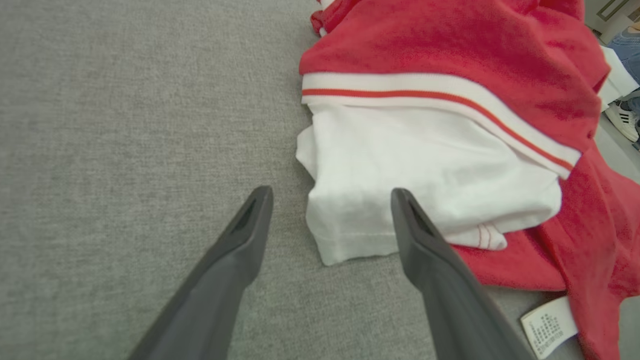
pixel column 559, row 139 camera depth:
14.4 cm
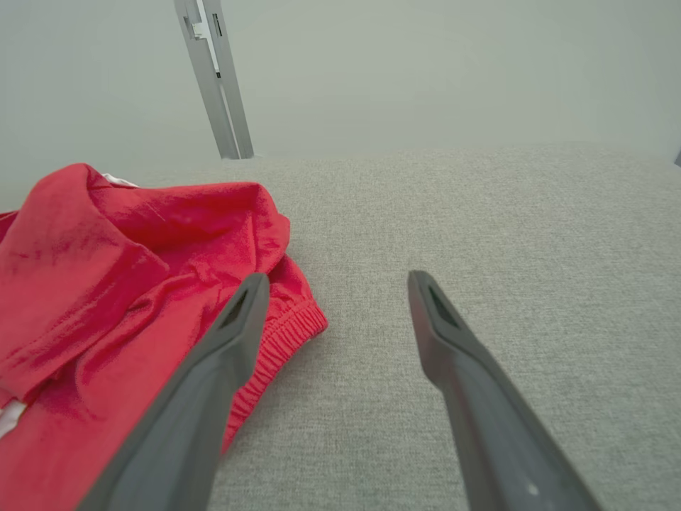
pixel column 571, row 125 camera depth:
72.3 cm
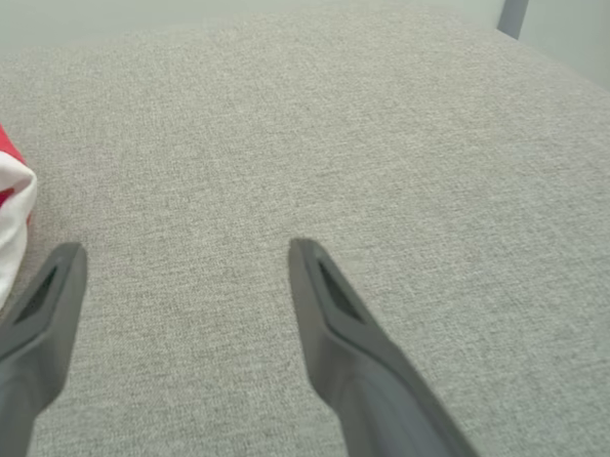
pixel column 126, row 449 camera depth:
15.6 cm
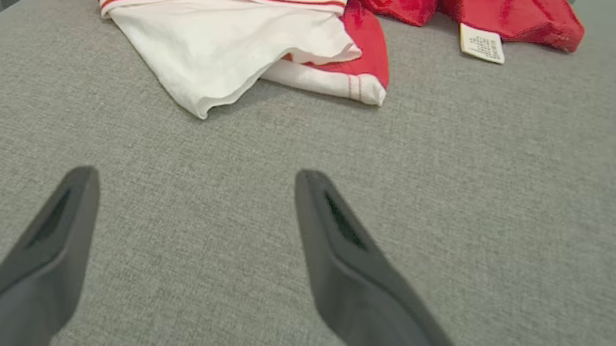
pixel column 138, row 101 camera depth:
24.2 cm
